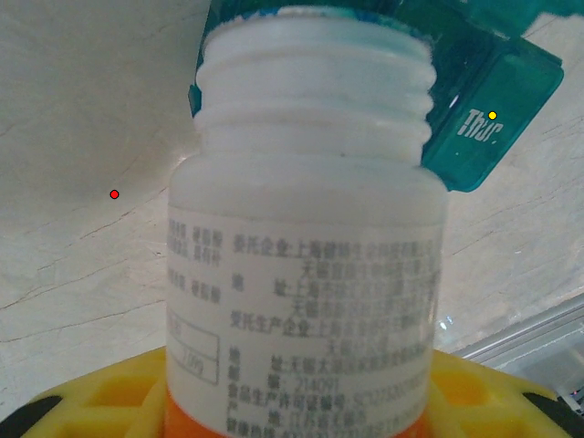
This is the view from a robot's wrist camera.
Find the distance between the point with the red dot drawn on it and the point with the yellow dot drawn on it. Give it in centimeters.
10.2 cm
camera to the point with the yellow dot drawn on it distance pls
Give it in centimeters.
9.0 cm
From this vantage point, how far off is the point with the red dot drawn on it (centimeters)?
9.9 cm
